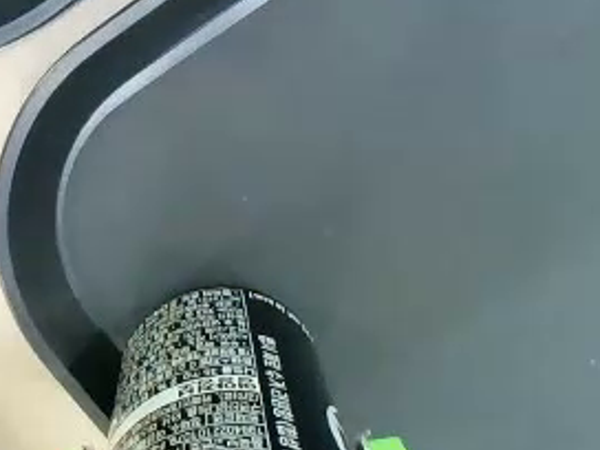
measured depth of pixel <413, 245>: 21.6 centimetres
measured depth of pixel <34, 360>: 21.4 centimetres
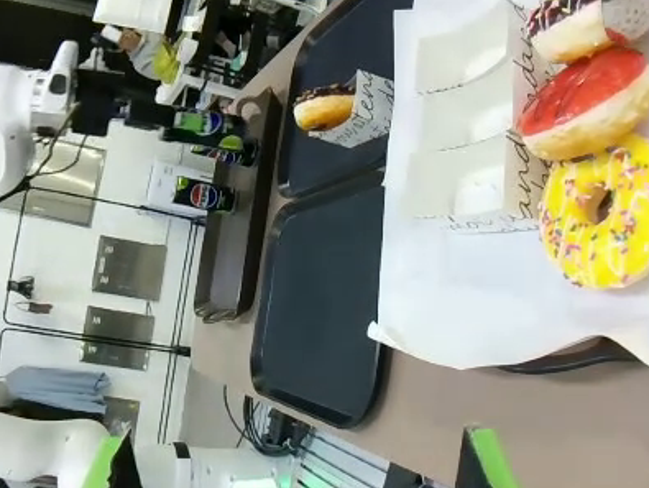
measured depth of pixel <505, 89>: 38.4 centimetres
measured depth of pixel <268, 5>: 347.7 centimetres
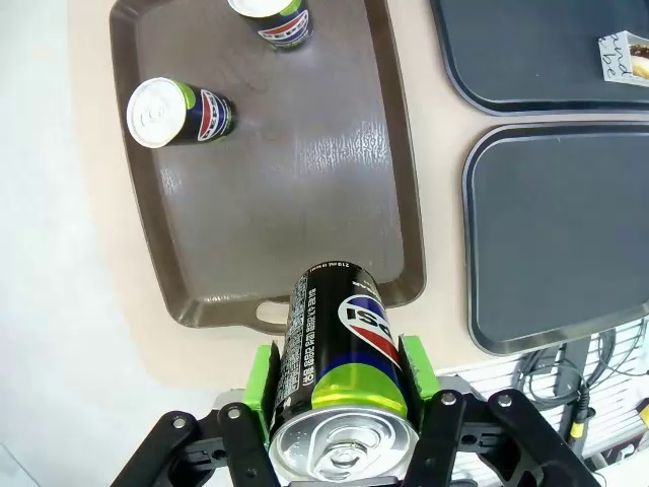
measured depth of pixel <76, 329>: 45.2 centimetres
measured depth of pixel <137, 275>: 41.3 centimetres
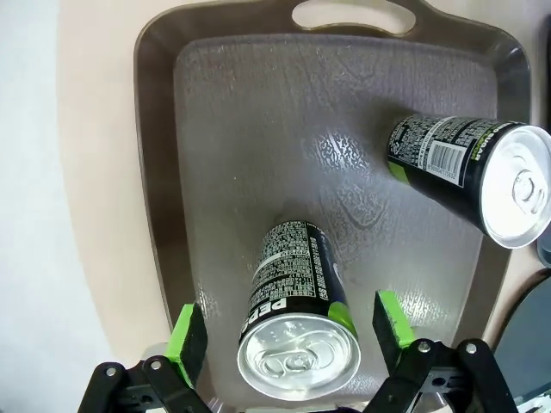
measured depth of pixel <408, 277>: 24.2 centimetres
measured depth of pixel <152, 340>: 27.1 centimetres
